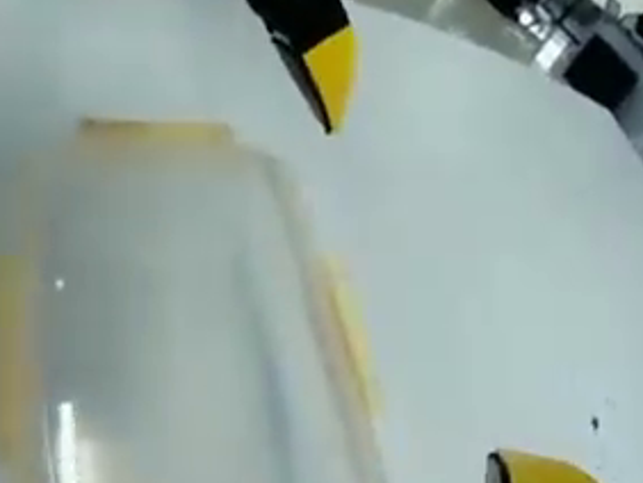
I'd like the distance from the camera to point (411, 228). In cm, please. 32.8
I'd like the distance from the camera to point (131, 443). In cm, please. 17.4
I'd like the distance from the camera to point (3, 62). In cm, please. 24.7
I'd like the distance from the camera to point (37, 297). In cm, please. 18.6
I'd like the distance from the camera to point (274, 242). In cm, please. 26.6
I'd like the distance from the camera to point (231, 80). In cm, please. 33.3
